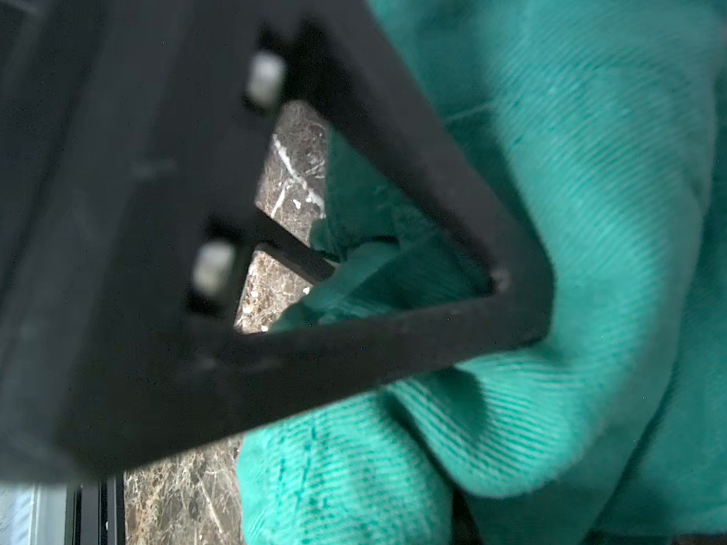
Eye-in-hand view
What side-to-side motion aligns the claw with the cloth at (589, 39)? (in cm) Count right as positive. 3.9
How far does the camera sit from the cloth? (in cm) 6.9
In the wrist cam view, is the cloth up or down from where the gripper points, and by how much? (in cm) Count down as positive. -9.7
